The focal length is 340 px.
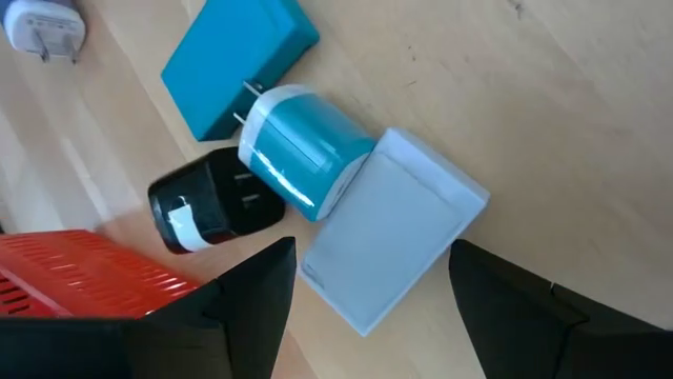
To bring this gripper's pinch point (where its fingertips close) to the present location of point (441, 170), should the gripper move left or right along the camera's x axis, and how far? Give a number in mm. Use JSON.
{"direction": "right", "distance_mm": 18}

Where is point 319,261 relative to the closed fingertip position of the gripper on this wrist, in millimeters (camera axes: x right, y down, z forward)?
(-17, 4, 4)

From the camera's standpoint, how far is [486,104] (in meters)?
0.103

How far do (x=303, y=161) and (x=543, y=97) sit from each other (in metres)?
0.071

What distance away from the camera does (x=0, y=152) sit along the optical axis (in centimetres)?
27.2

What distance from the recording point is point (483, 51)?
0.330ft

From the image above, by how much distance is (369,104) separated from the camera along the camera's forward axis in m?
0.120

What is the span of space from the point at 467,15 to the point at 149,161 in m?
0.168

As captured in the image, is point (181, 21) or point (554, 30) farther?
point (181, 21)

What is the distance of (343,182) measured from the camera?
10.3 centimetres

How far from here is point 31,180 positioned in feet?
0.841

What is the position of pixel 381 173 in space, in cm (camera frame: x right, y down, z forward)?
(1.2, -0.6, 10.1)

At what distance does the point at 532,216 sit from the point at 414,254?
38 millimetres

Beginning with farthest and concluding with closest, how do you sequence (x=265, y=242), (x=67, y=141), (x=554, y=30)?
(x=67, y=141)
(x=265, y=242)
(x=554, y=30)

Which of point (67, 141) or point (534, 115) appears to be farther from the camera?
point (67, 141)

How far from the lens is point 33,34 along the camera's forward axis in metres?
0.170

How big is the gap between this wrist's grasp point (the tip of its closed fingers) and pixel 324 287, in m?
0.020

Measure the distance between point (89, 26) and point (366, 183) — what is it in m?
0.192

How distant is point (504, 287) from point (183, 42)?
0.142m

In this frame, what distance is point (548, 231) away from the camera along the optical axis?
0.101 meters

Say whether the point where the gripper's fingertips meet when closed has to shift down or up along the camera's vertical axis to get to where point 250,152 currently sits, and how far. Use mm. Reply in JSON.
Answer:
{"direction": "up", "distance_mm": 32}

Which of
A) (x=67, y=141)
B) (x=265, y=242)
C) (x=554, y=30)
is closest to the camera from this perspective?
(x=554, y=30)

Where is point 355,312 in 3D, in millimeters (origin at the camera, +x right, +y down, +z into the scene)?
(5, 39, 111)

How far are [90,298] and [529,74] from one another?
0.603 ft

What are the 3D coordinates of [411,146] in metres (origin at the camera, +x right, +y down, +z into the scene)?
(0.021, -0.013, 0.097)

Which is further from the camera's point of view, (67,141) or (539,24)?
(67,141)

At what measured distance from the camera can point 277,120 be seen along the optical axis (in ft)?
0.340
